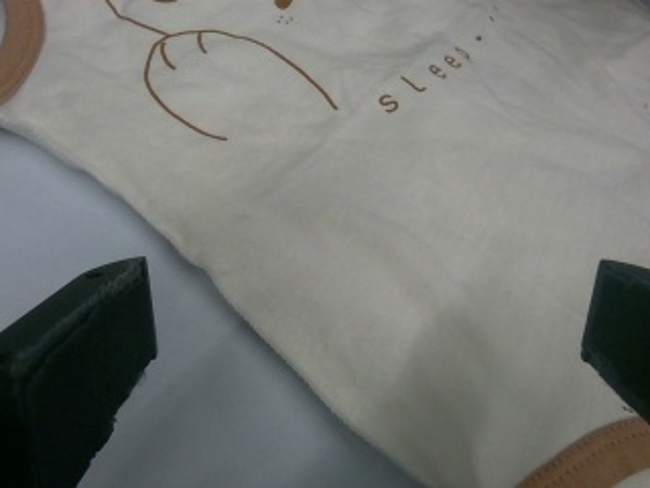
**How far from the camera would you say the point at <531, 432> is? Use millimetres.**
Its depth is about 120 mm.

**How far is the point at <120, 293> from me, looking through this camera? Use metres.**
Around 0.074 m.

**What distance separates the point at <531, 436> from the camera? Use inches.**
The point at <531, 436> sits about 4.7 in away.

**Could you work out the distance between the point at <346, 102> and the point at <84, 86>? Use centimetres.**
My estimate is 9.4 cm.

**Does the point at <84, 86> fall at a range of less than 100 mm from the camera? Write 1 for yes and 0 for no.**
0

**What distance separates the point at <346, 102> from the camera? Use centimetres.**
17.0 cm, roughly.

